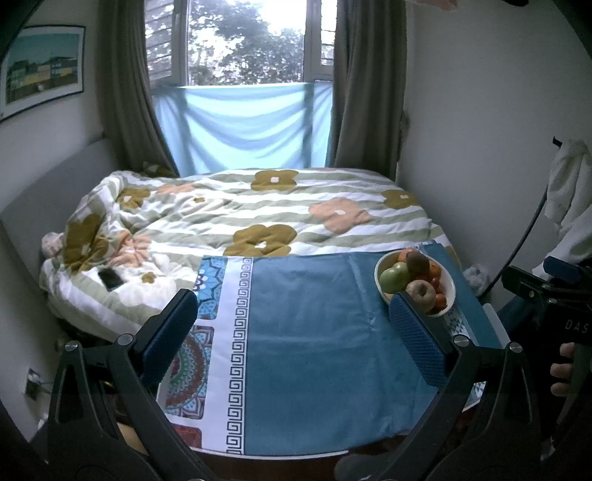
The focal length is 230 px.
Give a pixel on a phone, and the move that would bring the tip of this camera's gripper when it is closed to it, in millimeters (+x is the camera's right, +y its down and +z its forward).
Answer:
(110,278), offset (-717, 167, 524)

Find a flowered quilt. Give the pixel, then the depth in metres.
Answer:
(259, 215), 1.023 metres

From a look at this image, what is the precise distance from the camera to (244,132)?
1528mm

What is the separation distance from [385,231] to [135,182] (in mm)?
1463

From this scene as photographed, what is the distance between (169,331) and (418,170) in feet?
5.06

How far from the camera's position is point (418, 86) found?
111.0 centimetres

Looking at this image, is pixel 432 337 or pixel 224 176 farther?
pixel 224 176

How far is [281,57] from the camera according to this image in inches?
50.34

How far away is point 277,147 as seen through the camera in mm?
1624

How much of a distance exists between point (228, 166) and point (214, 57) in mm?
854

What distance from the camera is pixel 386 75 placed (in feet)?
3.95

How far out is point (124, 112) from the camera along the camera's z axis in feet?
3.73

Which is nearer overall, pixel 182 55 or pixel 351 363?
pixel 351 363

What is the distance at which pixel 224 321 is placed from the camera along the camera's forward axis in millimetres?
386

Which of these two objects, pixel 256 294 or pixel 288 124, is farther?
pixel 288 124

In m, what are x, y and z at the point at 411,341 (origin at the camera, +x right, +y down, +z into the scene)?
(0.051, 0.050, 0.080)

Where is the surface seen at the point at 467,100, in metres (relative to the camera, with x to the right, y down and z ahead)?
(0.864, -0.627, 0.756)

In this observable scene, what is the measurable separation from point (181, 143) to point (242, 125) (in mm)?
492

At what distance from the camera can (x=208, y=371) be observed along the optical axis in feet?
0.98
